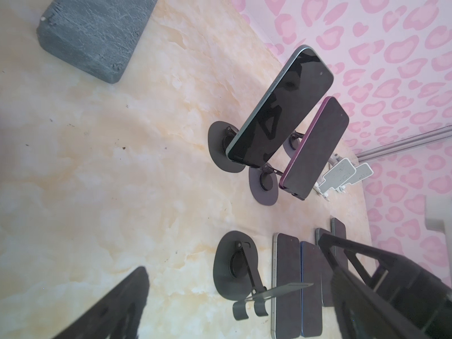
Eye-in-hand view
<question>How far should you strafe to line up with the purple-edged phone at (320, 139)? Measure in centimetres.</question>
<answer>I need to move sideways to line up with the purple-edged phone at (320, 139), and the move is 12.9 cm to the right.</answer>
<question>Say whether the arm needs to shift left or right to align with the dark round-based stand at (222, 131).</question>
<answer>The dark round-based stand at (222, 131) is positioned to the gripper's left.</answer>
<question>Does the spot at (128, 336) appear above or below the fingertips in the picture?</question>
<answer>In the picture, the spot at (128, 336) is below the fingertips.</answer>
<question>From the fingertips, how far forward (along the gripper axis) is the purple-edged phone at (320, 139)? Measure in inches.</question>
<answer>In the gripper's forward direction, the gap from the tips to the purple-edged phone at (320, 139) measures 8.6 in.</answer>
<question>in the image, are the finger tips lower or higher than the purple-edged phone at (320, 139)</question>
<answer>In the image, the finger tips appear lower than the purple-edged phone at (320, 139).</answer>
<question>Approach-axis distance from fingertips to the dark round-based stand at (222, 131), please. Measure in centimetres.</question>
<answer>The approach depth from the fingertips to the dark round-based stand at (222, 131) is about 24.7 cm.</answer>
